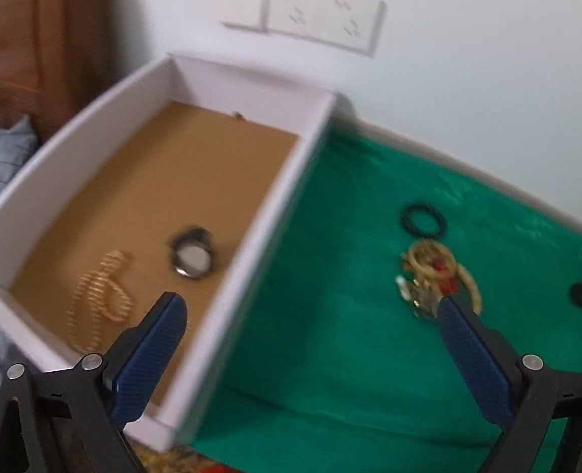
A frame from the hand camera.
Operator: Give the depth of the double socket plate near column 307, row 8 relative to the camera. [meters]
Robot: Close to 0.358m.
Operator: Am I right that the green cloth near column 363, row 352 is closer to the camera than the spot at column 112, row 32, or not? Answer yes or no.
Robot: Yes.
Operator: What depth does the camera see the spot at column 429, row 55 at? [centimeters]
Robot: Somewhere near 36.0cm.
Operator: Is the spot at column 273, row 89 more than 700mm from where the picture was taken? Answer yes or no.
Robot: No.
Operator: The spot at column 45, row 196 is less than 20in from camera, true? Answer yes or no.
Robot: Yes.
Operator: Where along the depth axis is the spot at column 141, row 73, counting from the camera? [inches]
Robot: I'd say 15.8in.
